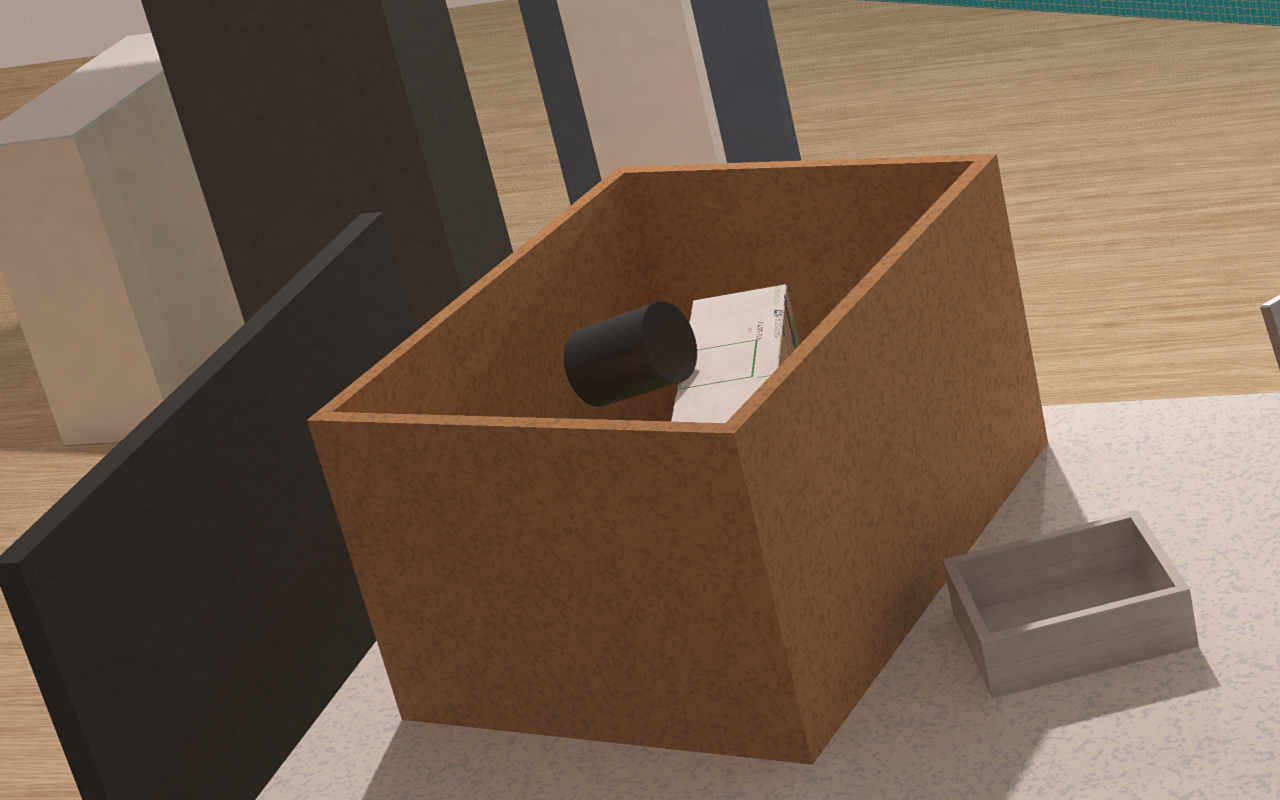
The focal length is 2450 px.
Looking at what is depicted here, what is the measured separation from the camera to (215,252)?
443.9 centimetres

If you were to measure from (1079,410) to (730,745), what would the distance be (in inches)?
17.81

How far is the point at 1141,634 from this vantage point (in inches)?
56.94

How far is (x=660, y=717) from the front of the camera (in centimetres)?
147.6

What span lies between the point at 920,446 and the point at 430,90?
232.0 centimetres

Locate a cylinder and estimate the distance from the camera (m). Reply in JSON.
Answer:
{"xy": [630, 354], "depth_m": 1.535}

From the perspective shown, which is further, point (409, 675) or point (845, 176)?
point (845, 176)

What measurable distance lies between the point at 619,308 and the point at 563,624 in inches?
14.58

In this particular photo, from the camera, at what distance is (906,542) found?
1538 mm

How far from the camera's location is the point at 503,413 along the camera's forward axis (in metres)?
1.663

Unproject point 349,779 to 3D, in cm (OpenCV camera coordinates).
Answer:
(-18.2, 23.8, 153.8)

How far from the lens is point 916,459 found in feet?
5.079

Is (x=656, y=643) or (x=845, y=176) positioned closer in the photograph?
(x=656, y=643)

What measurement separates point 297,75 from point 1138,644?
8.241 feet

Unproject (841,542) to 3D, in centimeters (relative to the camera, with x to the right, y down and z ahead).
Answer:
(12.0, 8.5, 146.0)

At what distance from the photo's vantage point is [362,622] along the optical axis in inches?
72.57

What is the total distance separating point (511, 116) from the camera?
5.586 metres

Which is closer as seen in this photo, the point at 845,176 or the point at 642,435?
the point at 642,435
